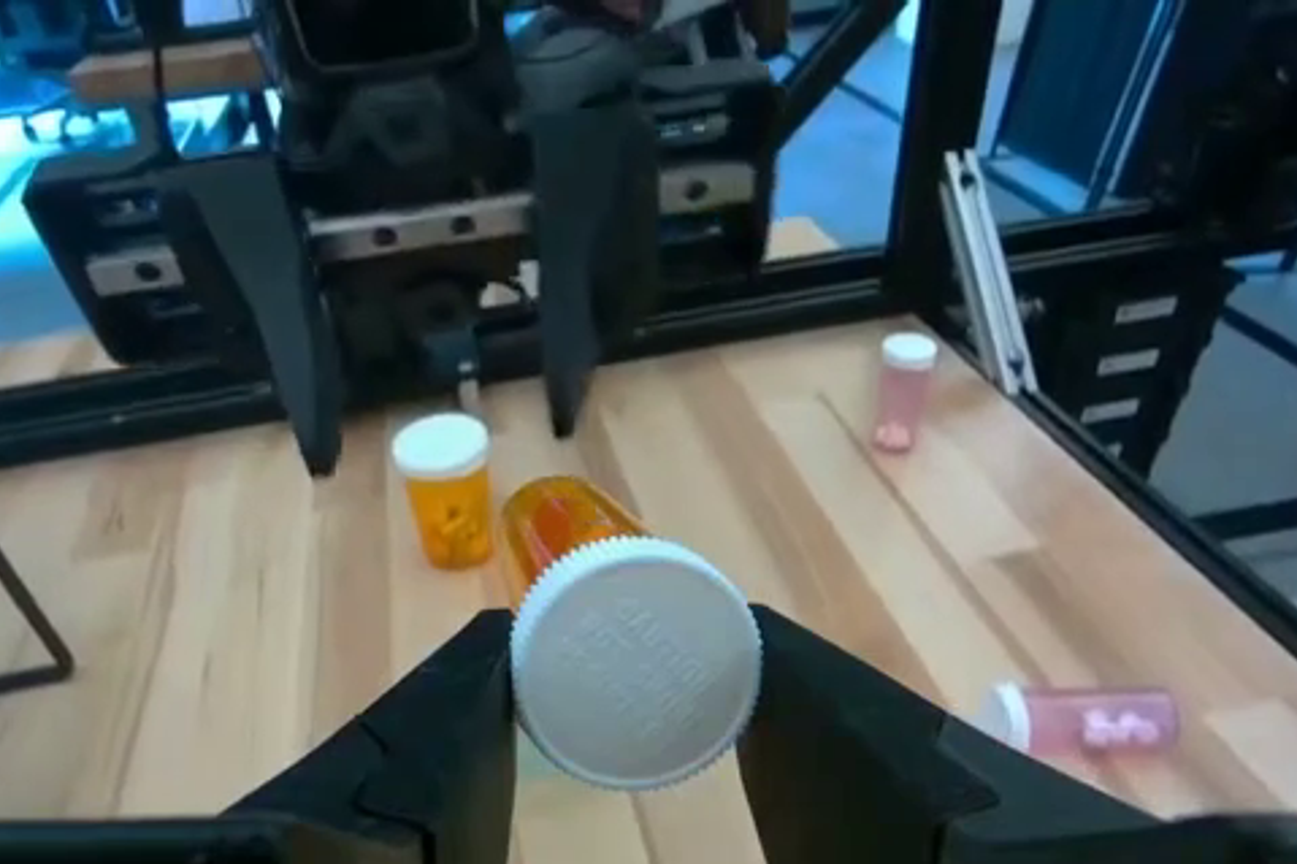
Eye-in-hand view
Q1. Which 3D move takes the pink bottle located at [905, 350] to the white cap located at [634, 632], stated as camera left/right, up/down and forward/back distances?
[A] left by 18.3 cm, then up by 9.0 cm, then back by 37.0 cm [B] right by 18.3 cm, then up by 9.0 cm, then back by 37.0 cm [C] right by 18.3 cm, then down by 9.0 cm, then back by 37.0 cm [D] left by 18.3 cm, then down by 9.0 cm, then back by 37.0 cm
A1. D

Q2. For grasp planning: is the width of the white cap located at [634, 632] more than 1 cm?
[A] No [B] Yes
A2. B

